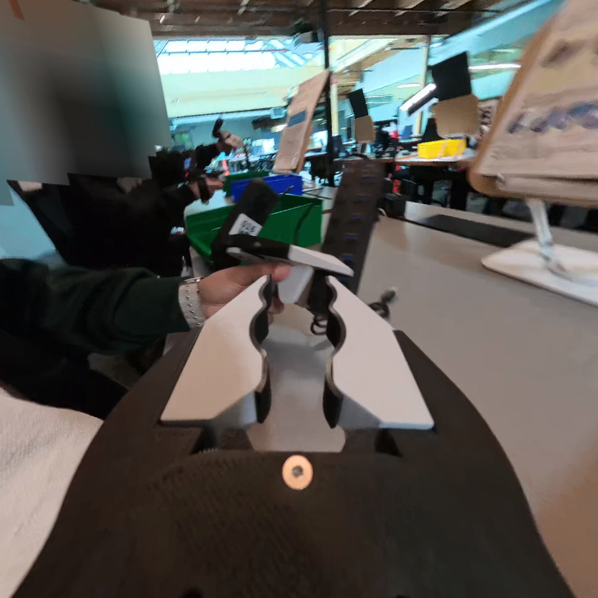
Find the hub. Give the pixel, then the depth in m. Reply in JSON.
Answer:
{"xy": [353, 220], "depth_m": 0.259}

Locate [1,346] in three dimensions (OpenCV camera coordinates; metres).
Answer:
(-0.313, 0.050, 0.264)

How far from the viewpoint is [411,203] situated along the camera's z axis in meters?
0.868

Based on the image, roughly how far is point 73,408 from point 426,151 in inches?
101.54

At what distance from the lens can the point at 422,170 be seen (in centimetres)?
207.0

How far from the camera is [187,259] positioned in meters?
0.801

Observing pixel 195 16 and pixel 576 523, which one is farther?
pixel 195 16

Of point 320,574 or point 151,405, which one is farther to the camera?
point 151,405

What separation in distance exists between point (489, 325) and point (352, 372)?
33.1cm

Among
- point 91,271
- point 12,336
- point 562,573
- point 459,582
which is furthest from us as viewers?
point 91,271

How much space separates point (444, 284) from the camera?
1.350ft

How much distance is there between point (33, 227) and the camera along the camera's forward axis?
10.497 ft

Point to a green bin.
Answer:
[291, 220]

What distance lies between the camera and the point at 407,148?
307.2cm

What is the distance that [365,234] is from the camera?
250 millimetres

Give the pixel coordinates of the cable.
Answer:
(383, 300)

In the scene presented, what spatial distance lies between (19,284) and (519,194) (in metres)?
0.666

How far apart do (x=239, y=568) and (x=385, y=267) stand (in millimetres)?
492

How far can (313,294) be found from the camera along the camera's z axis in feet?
0.844

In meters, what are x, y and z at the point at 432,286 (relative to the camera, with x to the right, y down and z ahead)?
(0.219, -0.021, 0.413)
